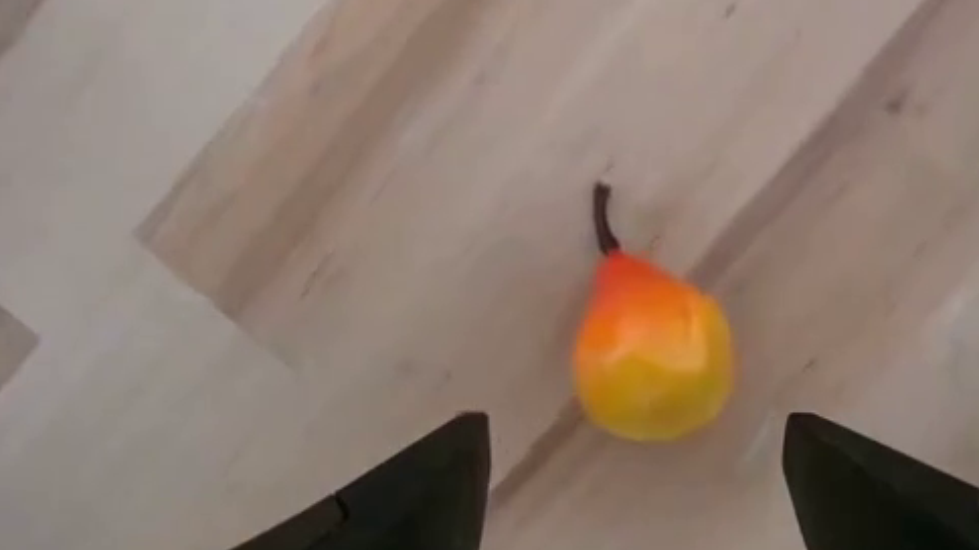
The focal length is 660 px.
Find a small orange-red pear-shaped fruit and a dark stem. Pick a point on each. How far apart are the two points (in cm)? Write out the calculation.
Small orange-red pear-shaped fruit: pixel (650, 354), depth ≈ 11.2 cm
Dark stem: pixel (609, 245), depth ≈ 13.6 cm
Difference in the image plane ≈ 2.3 cm
Depth difference = 13.6 - 11.2 = 2.4 cm
Total distance = √(difference in the image plane² + depth difference²) = √(2.3² + 2.4²) = 3.3 cm
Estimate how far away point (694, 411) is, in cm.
11.8
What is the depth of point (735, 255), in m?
0.139
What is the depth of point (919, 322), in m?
0.141
